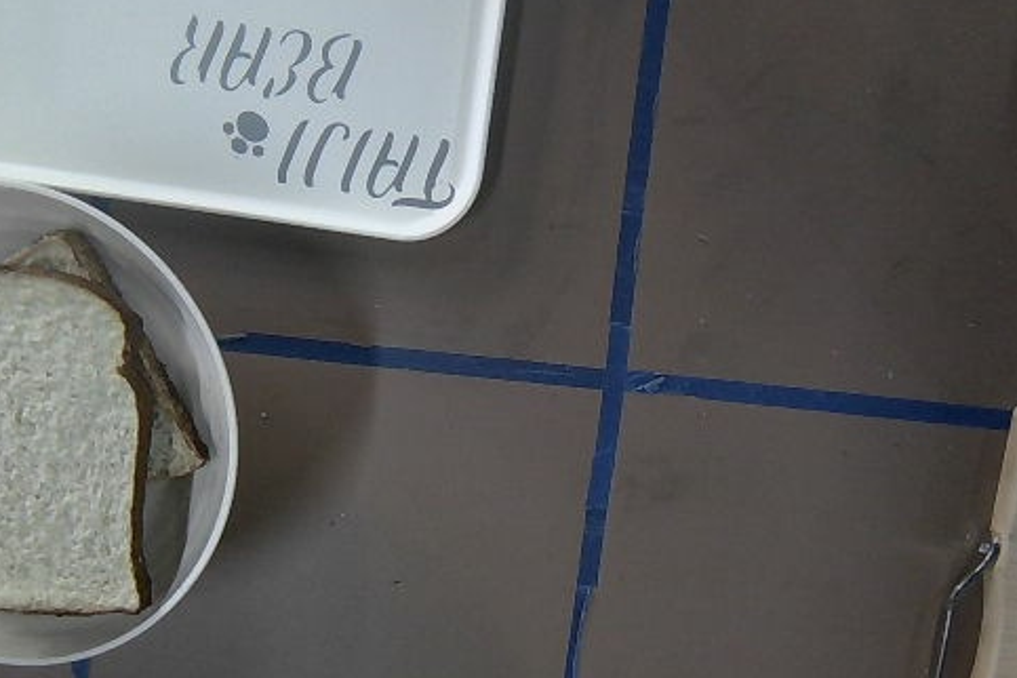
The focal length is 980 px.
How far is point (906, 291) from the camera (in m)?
0.451
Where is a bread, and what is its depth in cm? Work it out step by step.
Position in the image: (3, 413)
Edges: (2, 606), (7, 267)
Apparent span = √((7 − 2)² + (606 − 267)²) = 339 px
True span ≈ 14.2 cm
Depth = focal length × true span / apparent span = 980 × 14.2 / 339 = 41.1 cm
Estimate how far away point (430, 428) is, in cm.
46.5
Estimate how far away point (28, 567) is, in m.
0.413
